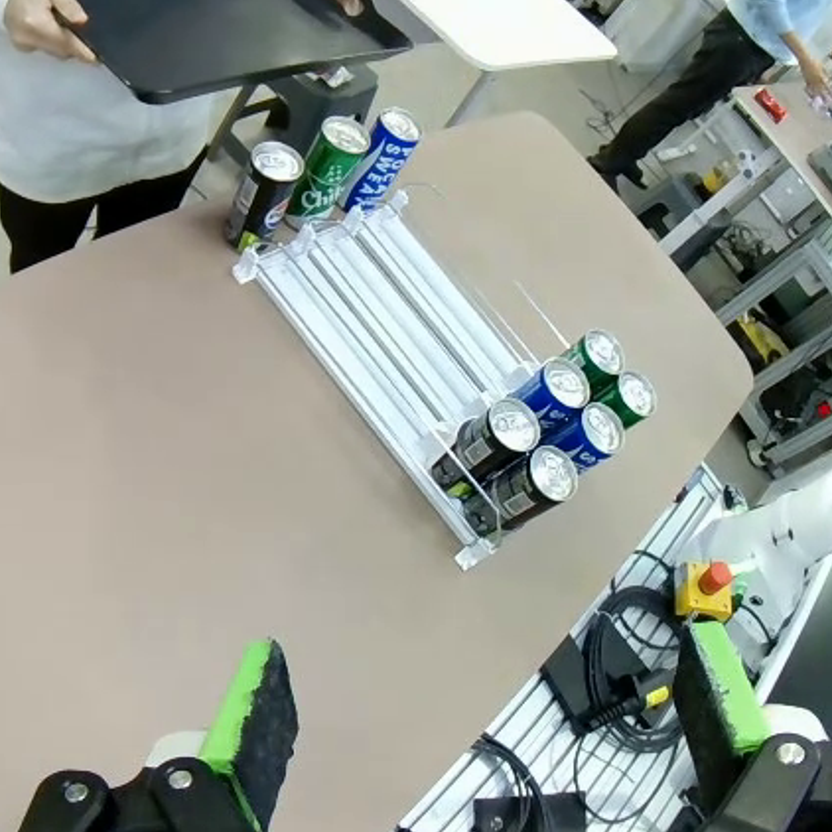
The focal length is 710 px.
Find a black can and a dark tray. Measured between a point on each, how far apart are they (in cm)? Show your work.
Black can: at (503, 432), depth ~ 60.6 cm
Dark tray: at (180, 32), depth ~ 59.4 cm
Offset in the image plane ~ 50.3 cm
Depth offset = 60.6 - 59.4 = 1.2 cm
Distance = sqrt(offset in the image plane**2 + depth offset**2) = sqrt(50.3**2 + 1.2**2) = 50.3 cm
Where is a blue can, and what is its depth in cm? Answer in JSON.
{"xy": [395, 140], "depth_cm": 71.7}
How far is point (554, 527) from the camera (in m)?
0.757
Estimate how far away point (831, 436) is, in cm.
239.2
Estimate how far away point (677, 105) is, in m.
2.328
